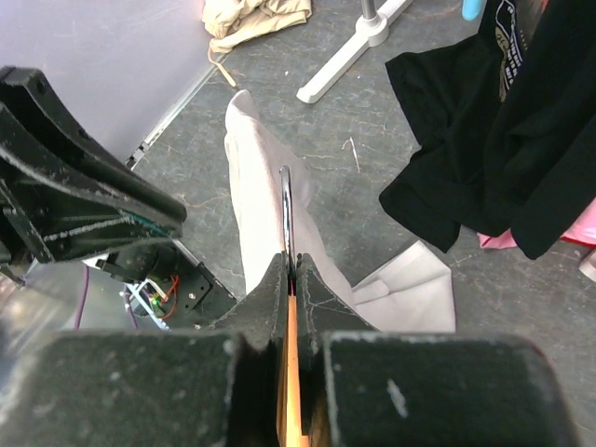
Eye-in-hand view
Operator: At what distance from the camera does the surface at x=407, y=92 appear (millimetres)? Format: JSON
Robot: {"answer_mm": 604}
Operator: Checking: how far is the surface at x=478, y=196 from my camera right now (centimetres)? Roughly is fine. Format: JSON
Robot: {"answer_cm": 48}
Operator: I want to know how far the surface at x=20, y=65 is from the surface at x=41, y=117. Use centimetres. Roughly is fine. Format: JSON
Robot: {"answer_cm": 54}
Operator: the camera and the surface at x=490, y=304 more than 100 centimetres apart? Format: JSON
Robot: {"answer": false}
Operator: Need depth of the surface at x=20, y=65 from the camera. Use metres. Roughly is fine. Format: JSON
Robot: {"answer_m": 0.59}
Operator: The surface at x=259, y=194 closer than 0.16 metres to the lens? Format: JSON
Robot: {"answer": false}
